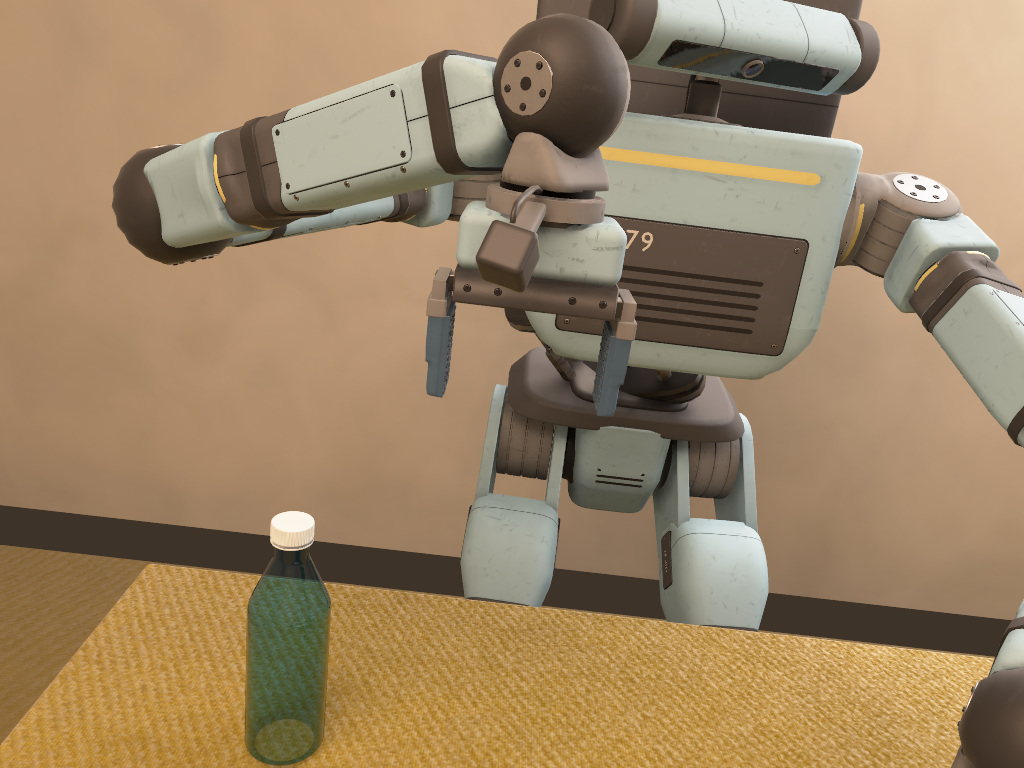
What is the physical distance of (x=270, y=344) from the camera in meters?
2.220

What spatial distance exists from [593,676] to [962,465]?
186.6cm

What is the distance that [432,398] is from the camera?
2.263 meters

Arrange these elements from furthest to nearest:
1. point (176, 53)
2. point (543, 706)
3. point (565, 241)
1. point (176, 53)
2. point (543, 706)
3. point (565, 241)

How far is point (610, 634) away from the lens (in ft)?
3.064

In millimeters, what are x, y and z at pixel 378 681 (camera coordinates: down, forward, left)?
(296, 814, 133)

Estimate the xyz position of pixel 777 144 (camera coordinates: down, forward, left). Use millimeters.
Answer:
(-277, 947, -307)

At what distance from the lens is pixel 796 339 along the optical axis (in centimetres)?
102.9

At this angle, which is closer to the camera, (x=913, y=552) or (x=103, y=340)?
(x=103, y=340)

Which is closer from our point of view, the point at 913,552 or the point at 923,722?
the point at 923,722

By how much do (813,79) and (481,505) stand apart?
0.720 meters

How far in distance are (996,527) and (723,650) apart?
1.847 metres

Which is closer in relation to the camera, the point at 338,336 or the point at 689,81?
the point at 689,81

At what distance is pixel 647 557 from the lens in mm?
2415

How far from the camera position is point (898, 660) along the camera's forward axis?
37.55 inches

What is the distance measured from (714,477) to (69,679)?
925 millimetres

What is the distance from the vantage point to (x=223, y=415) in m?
2.289

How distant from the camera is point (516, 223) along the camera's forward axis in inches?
16.46

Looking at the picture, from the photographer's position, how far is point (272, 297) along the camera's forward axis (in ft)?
7.142

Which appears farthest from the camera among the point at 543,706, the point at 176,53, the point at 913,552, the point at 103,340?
the point at 913,552

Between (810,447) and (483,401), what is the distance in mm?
924

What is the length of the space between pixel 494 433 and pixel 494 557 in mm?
205

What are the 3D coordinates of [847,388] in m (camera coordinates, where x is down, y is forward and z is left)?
(0.012, 2.235, -0.915)
